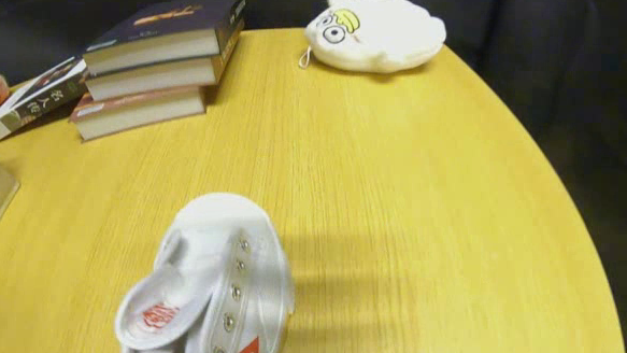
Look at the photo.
Work out which of the surface at <98, 198> and the surface at <191, 139> is closer to the camera.
(A) the surface at <98, 198> (B) the surface at <191, 139>
Answer: A
checking depth order, the surface at <410, 351> or the table at <429, 220> nearer the camera?
(A) the table at <429, 220> (B) the surface at <410, 351>
Answer: B
Work out which of the surface at <348, 291> and the surface at <125, 121> is closer to the camera.
(A) the surface at <125, 121> (B) the surface at <348, 291>
Answer: B
Looking at this photo, what's the depth of the surface at <397, 264>?
(A) 23.8 centimetres (B) 37.8 centimetres (C) 59.9 centimetres (D) 15.0 centimetres
Answer: A
Can you tell how far the surface at <81, 349> is from the camera?
(A) 27.2 centimetres (B) 62.3 centimetres (C) 41.2 centimetres (D) 18.0 centimetres
Answer: D
If you stretched a string from the table at <429, 220> straight to the surface at <81, 349>, how long would it be?
(A) 28.9 centimetres (B) 13.7 centimetres
Answer: A
